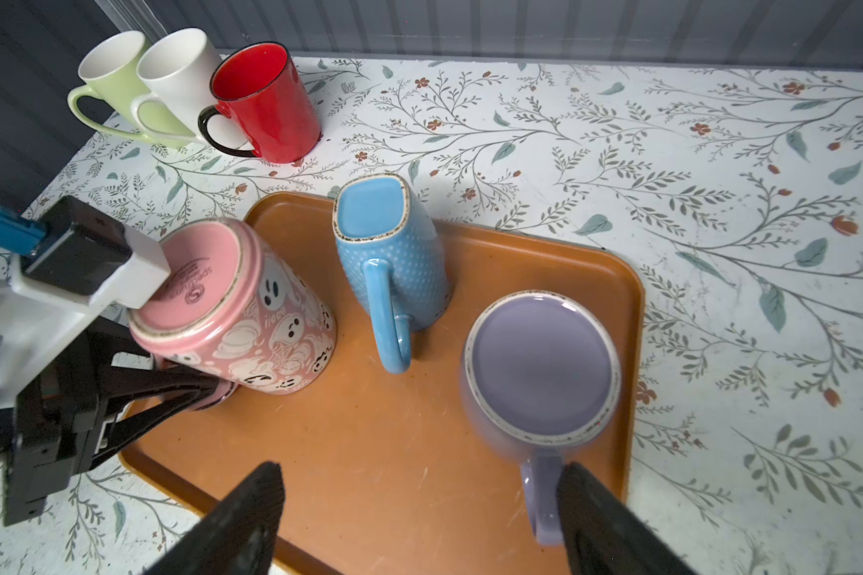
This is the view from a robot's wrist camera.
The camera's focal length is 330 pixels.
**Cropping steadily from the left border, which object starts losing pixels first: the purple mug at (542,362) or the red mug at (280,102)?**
The red mug.

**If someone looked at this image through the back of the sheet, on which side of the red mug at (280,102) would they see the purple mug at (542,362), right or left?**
Left.

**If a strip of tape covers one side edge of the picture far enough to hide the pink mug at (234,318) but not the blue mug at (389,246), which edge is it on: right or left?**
Left.

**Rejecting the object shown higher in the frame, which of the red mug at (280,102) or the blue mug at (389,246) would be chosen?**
The blue mug.

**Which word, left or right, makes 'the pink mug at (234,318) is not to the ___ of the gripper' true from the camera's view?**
Right.

